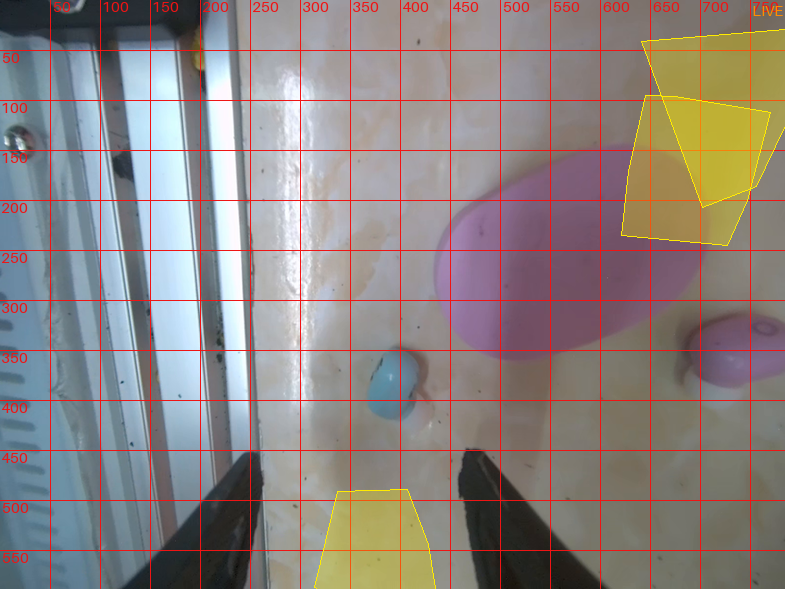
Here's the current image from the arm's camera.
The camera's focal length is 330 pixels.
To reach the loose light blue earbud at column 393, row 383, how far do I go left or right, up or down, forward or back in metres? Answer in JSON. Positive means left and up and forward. {"left_m": -0.010, "up_m": 0.016, "forward_m": 0.016}
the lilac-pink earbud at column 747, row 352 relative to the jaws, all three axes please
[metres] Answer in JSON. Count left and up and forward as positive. {"left_m": -0.102, "up_m": 0.034, "forward_m": 0.008}
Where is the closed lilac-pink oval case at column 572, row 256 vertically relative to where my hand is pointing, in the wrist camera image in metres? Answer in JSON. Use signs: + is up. {"up_m": 0.059}
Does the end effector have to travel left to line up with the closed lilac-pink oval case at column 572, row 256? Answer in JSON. {"value": false}
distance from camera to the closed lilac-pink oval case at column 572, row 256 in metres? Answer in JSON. {"value_m": 0.076}
